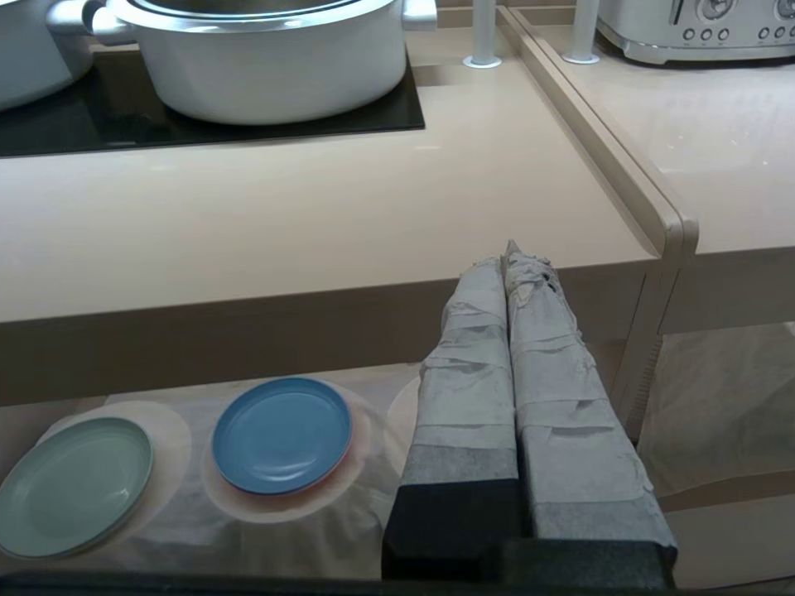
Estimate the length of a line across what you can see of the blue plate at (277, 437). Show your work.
Real span ~ 19.0 cm
Edge pixels: (215, 459), (349, 414)
Span in pixels = sqrt((349 - 215)**2 + (459 - 414)**2) = 141 px
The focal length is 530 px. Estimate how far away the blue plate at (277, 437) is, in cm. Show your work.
Distance = focal length * real span / span in pixels = 530 * 19.0 / 141 = 71.4 cm
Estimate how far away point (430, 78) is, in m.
0.731
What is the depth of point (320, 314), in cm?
40.9
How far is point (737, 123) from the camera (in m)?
0.620
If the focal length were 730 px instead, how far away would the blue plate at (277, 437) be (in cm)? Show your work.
Distance = focal length * real span / span in pixels = 730 * 19.0 / 141 = 98.4 cm
